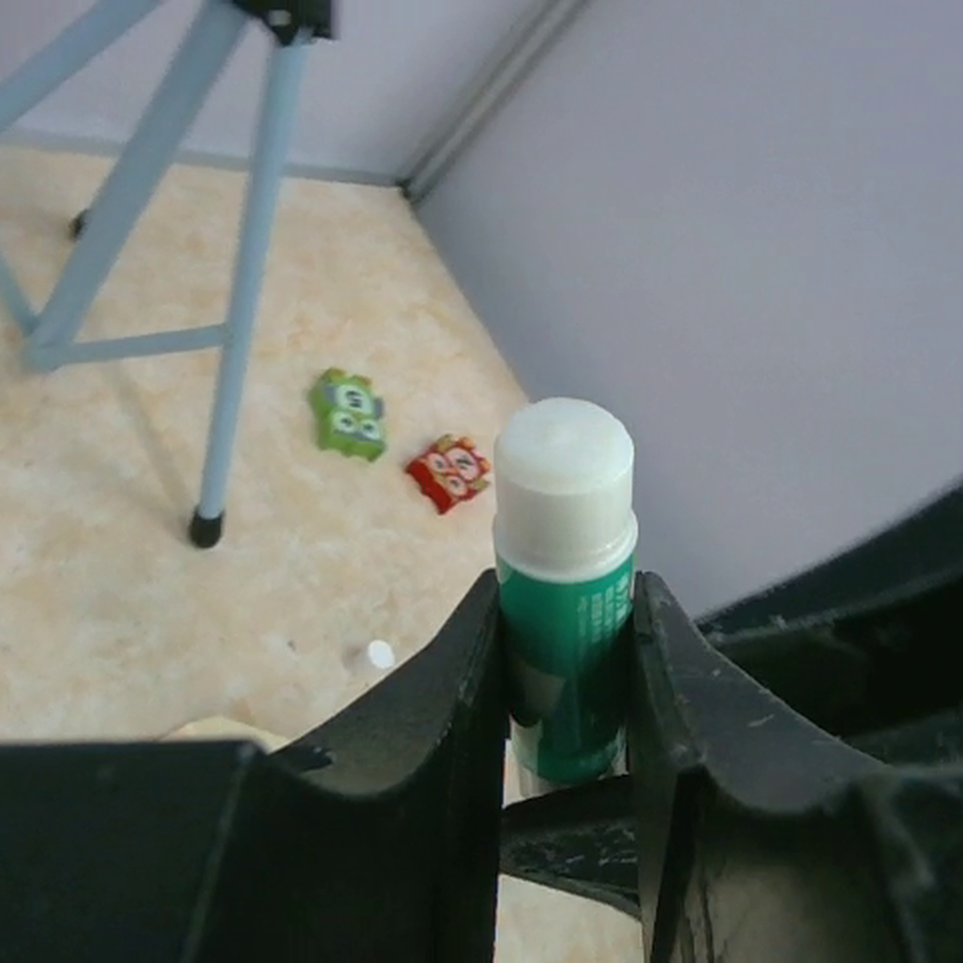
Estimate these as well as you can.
The depth of the white cap near (566, 446) is 107 millimetres.
From the image, the width of the green toy block is estimated at 52 millimetres.
A gripper closing on the green glue stick needs an opening of about 17 millimetres.
The white cap near (566, 446) measures 17 millimetres across.
Measured from the camera, the green toy block is 660 millimetres away.
